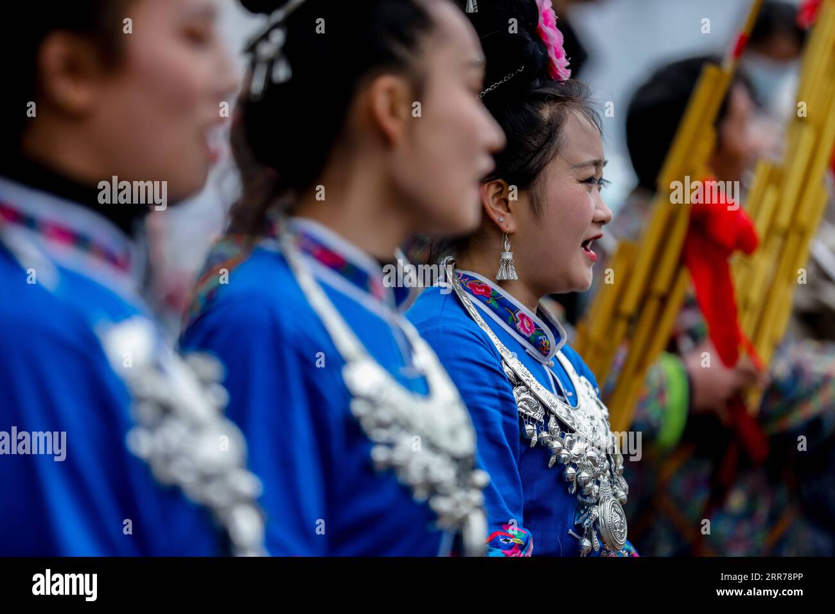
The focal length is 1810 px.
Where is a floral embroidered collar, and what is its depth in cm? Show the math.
Pixel: (516, 316)
Endpoints: (456, 271), (559, 349)
Span in pixels = √((559 − 456)² + (349 − 271)²) = 129 px
Actual span ≈ 14.9 cm
Distance from the camera = focal length × actual span / span in pixels = 1810 × 14.9 / 129 = 209.1 cm
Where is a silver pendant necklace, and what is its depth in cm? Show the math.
Pixel: (409, 419)
Endpoints: (279, 227), (484, 547)
Span in pixels = √((484 − 279)² + (547 − 227)²) = 380 px
Actual span ≈ 32.4 cm
Distance from the camera = focal length × actual span / span in pixels = 1810 × 32.4 / 380 = 154.3 cm
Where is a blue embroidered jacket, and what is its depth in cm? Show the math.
Pixel: (309, 394)
Endpoints: (264, 241), (360, 555)
Span in pixels = √((360 − 264)² + (555 − 241)²) = 328 px
Actual span ≈ 27.1 cm
Distance from the camera = focal length × actual span / span in pixels = 1810 × 27.1 / 328 = 149.5 cm
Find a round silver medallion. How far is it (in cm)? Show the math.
Pixel: (612, 524)
Endpoints: (608, 497), (616, 552)
Span in pixels = √((616 − 608)² + (552 − 497)²) = 56 px
Actual span ≈ 6.2 cm
Distance from the camera = focal length × actual span / span in pixels = 1810 × 6.2 / 56 = 200.4 cm
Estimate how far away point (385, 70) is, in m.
1.560
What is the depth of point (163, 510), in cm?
138.4
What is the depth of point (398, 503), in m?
1.530
